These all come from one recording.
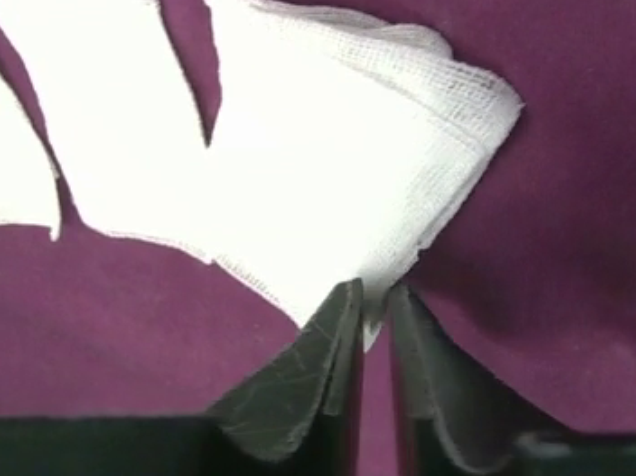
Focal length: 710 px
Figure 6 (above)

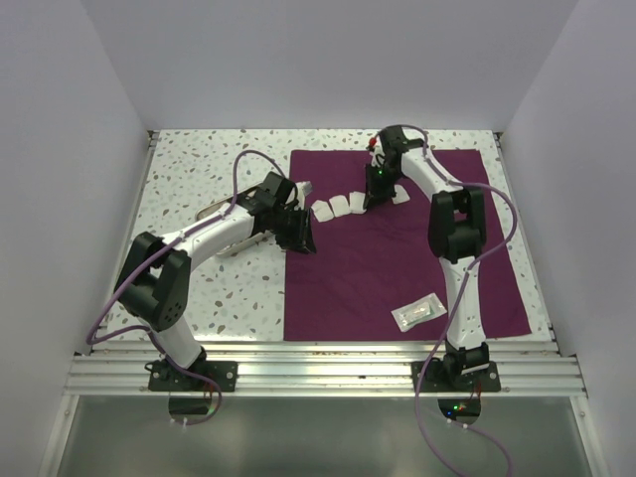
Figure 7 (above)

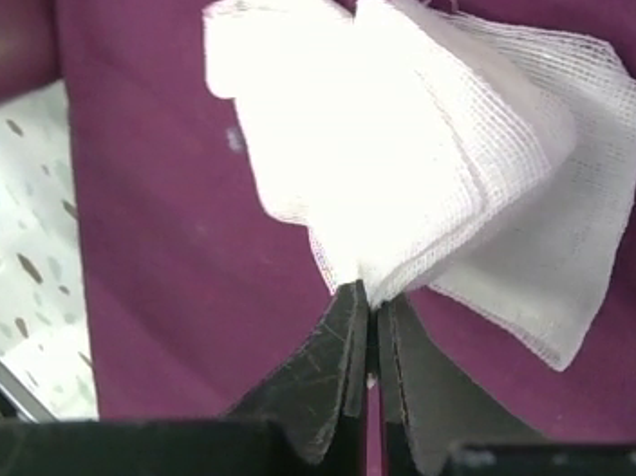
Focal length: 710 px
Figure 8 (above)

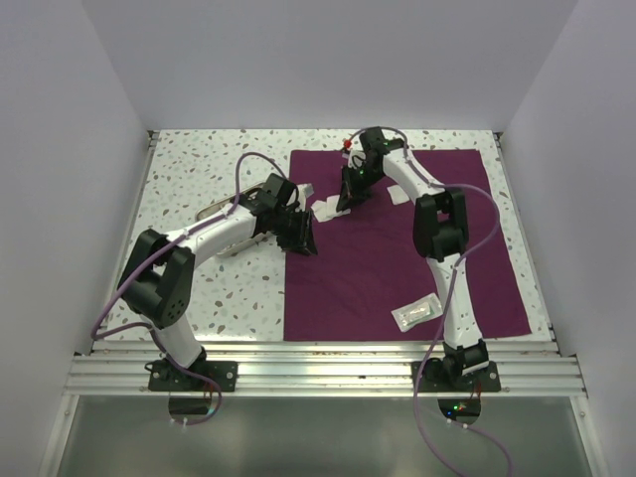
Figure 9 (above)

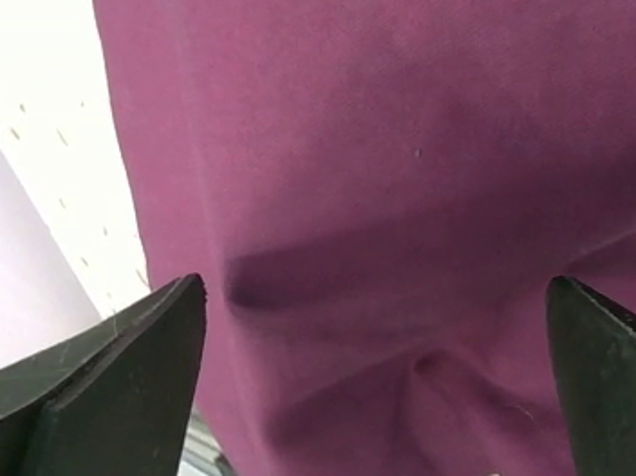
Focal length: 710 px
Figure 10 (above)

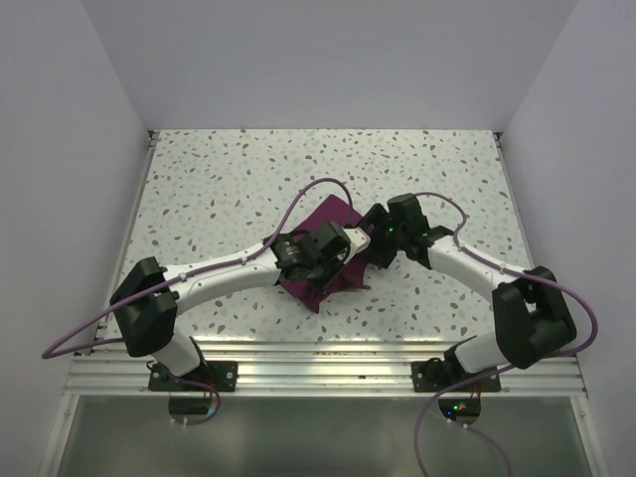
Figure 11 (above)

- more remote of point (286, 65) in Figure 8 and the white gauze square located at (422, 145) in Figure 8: point (286, 65) in Figure 8
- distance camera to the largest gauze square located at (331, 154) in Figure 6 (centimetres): 13.6
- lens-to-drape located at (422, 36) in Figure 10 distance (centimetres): 11.8
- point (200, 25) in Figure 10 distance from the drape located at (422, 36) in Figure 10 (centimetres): 5.0
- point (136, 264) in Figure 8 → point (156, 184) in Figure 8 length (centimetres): 5.3
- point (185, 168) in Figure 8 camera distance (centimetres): 22.0
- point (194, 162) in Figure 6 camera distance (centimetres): 16.3
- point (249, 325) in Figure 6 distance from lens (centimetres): 19.2
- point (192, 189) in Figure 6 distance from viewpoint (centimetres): 16.9
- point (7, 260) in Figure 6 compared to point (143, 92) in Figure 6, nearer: point (143, 92) in Figure 6
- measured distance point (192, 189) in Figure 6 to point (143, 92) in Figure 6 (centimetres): 2.5
